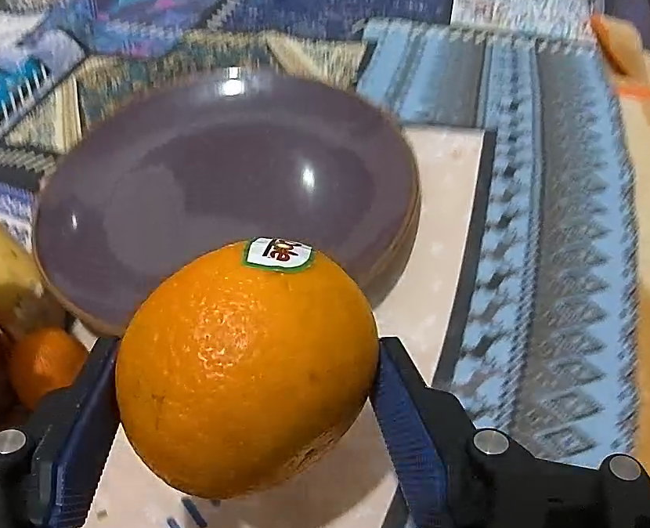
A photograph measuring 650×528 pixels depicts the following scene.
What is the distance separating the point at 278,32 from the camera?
0.36 m

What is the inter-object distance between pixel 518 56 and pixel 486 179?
0.14 m

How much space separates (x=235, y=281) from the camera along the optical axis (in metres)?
0.08

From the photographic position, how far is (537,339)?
7.24 inches

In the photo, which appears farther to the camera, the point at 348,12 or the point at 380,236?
the point at 348,12

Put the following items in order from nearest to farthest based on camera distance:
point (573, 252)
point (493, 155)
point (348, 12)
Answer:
1. point (573, 252)
2. point (493, 155)
3. point (348, 12)

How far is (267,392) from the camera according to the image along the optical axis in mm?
80

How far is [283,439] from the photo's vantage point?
0.08 m

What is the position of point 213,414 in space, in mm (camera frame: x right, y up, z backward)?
(-18, -26, -78)

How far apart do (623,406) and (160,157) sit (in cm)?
26.4

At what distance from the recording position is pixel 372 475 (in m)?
0.16

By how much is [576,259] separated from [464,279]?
0.184 ft

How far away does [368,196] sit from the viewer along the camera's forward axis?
226mm

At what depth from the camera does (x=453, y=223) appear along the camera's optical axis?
0.728 feet

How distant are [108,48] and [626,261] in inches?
16.50

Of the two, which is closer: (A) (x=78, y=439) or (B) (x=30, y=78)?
(A) (x=78, y=439)

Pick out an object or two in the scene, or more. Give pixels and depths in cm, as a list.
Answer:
- purple plate (182, 181): 25.2 cm
- stickered orange (248, 369): 7.9 cm

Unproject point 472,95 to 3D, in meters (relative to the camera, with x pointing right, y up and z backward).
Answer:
(0.095, 0.102, -0.282)
